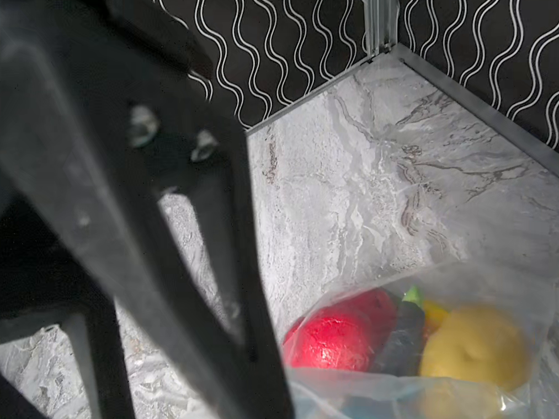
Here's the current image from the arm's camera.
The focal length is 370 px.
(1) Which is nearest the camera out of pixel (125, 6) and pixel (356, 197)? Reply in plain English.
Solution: Pixel (125, 6) is the nearer one.
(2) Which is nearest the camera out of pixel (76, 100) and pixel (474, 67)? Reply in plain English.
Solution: Pixel (76, 100) is the nearer one.
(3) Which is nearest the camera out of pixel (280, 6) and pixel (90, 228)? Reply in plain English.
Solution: Pixel (90, 228) is the nearer one.
